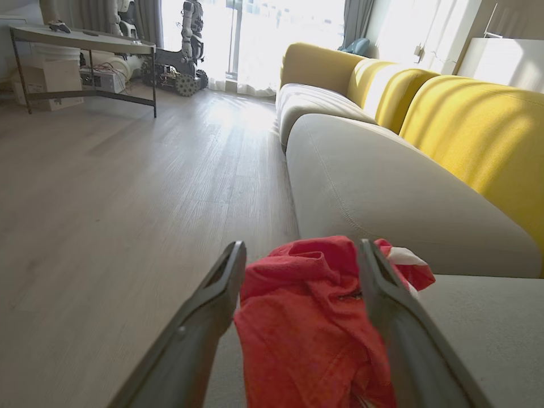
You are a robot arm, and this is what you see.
further back: the surface at (277,33) or the surface at (37,120):
the surface at (277,33)
the surface at (209,31) camera depth:
11 ft
the surface at (112,89) depth (from camera):
8 ft
